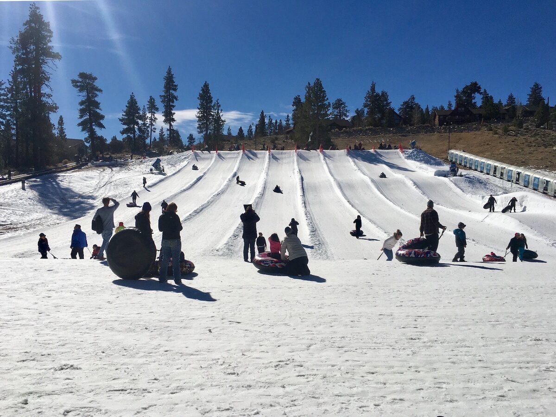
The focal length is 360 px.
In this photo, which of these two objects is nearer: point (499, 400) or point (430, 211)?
point (499, 400)

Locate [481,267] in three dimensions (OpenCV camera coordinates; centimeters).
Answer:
(612, 176, 1091)

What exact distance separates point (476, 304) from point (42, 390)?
6.78m

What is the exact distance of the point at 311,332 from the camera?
16.8 ft

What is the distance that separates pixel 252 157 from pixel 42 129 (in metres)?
23.1

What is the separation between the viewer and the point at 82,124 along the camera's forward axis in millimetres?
54094

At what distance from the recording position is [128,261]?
7441mm

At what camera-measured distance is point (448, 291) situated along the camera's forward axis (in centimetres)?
765

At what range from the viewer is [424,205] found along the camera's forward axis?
26.2 meters

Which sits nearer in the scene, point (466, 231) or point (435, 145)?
point (466, 231)

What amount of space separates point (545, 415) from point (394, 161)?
133ft

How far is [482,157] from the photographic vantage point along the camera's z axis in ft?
147

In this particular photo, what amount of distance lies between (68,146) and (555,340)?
3119 inches

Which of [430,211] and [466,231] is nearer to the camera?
[430,211]

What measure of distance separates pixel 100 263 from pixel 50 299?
3.29 m

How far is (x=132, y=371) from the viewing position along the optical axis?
3.81 m

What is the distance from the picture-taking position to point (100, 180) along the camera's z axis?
3753 cm

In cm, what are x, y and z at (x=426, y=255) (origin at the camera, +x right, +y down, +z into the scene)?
(441, 140, 1082)

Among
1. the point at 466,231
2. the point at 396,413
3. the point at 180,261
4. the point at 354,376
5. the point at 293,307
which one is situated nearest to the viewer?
the point at 396,413

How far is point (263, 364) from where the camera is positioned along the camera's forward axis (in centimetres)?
411

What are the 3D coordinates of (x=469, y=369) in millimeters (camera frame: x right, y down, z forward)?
(2202, 1856, 4172)

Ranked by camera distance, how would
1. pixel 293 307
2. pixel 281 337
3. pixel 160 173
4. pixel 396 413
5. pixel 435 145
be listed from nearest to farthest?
pixel 396 413 < pixel 281 337 < pixel 293 307 < pixel 160 173 < pixel 435 145

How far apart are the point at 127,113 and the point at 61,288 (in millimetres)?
69746
